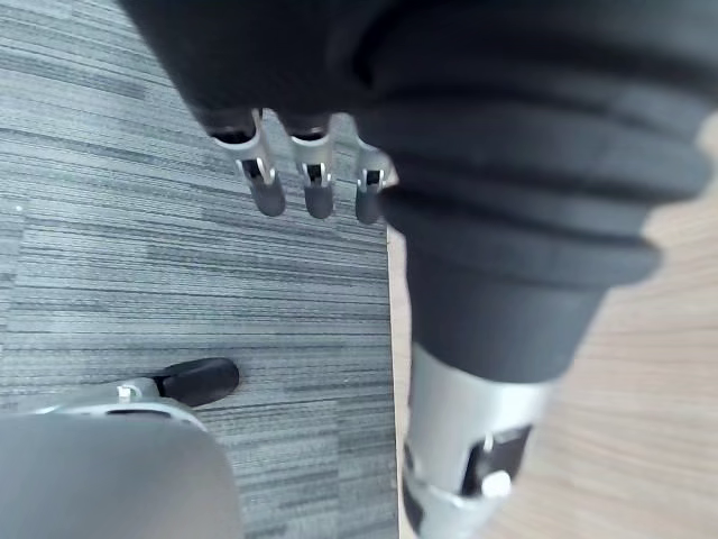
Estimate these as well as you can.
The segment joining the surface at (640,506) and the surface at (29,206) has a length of 800 mm.
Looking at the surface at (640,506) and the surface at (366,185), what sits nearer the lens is the surface at (366,185).
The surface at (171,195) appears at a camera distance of 556 mm.
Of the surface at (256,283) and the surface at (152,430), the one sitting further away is the surface at (256,283).
